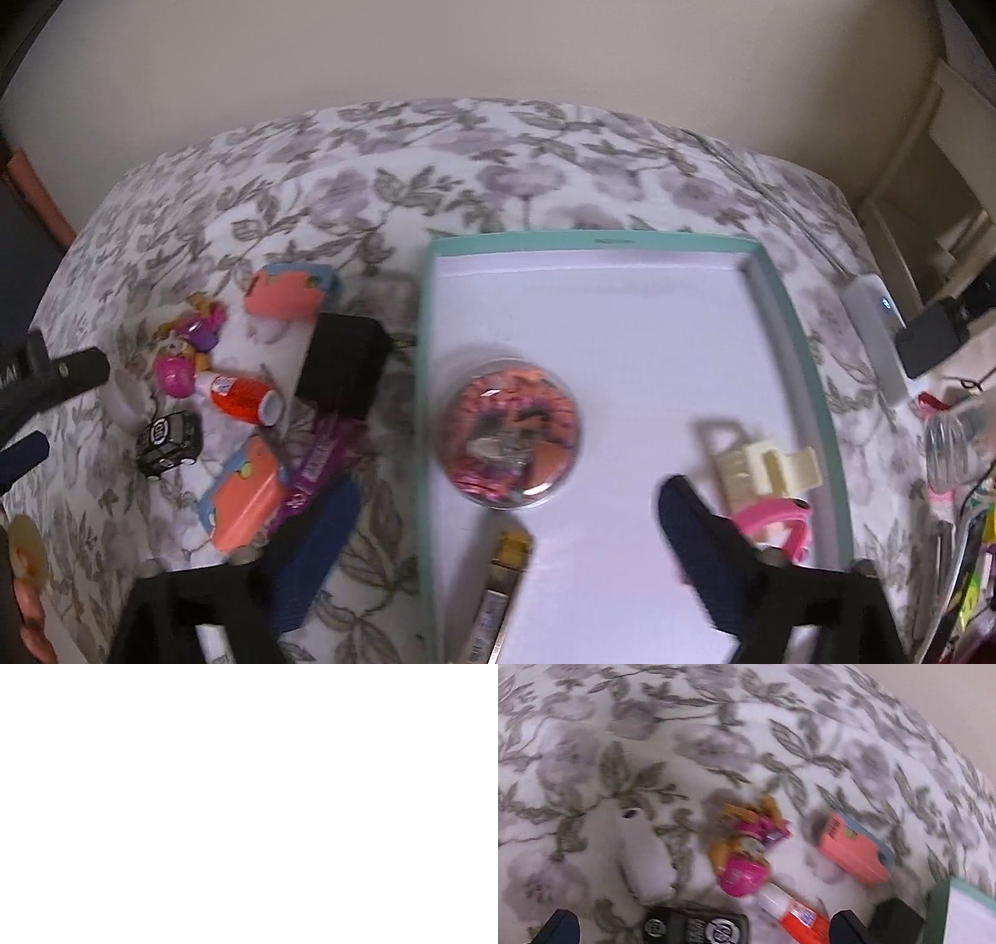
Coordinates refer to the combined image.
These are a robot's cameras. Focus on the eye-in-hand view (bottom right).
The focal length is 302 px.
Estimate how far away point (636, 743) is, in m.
0.258
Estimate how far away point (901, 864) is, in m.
0.240
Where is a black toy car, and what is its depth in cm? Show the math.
Location: (696, 931)
Opposite edges: (642, 930), (749, 933)
Size in pixels = sqrt((749 - 642)^2 + (933 - 930)^2) = 107 px
Physical size: about 6.9 cm
Depth = focal length * physical size / size in pixels = 302 * 6.9 / 107 = 19.5 cm
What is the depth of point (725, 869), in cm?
19.5
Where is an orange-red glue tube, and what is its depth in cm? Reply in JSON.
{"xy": [798, 918], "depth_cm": 19.5}
